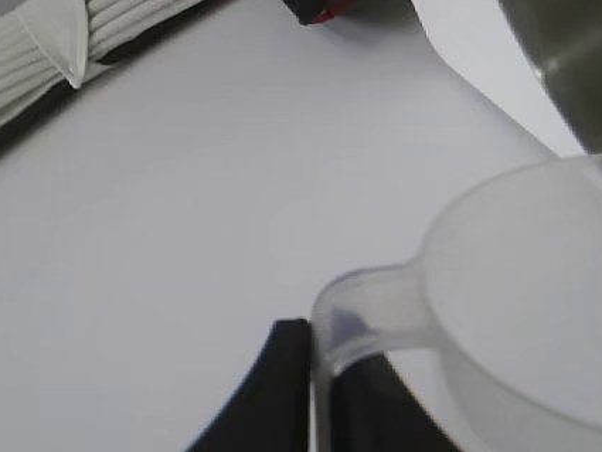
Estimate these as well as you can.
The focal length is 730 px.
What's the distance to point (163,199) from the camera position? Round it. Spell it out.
Seventy-six centimetres.
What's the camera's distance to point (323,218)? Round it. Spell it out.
Sixty-seven centimetres.
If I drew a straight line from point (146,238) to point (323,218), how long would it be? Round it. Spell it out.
Eighteen centimetres.
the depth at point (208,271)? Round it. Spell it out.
Sixty-seven centimetres.
